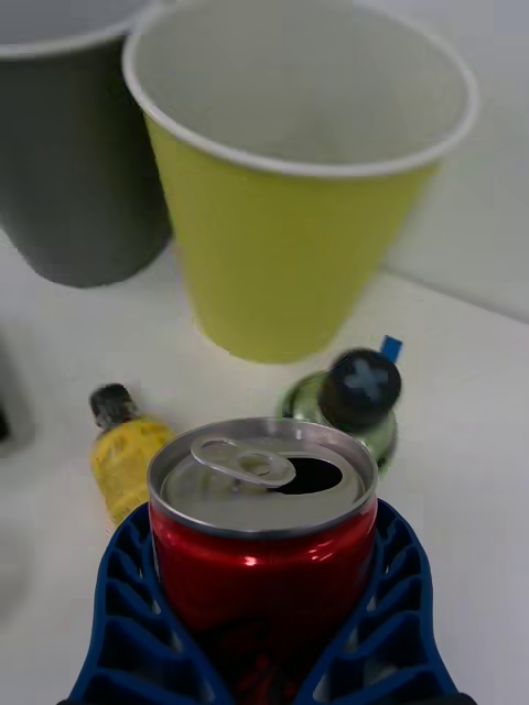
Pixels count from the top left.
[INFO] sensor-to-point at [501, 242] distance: 400 millimeters.
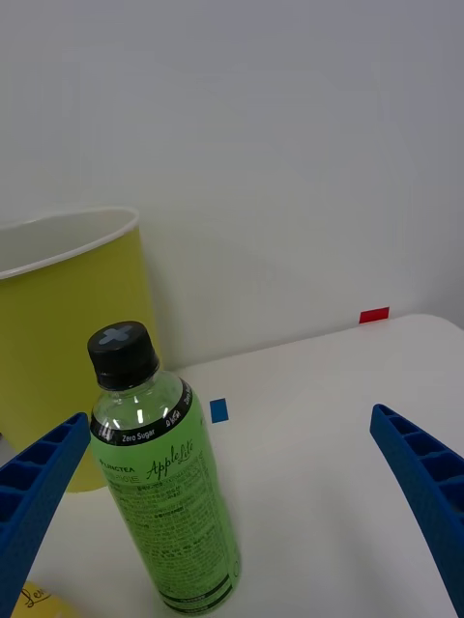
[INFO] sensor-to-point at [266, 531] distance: 297 millimeters.
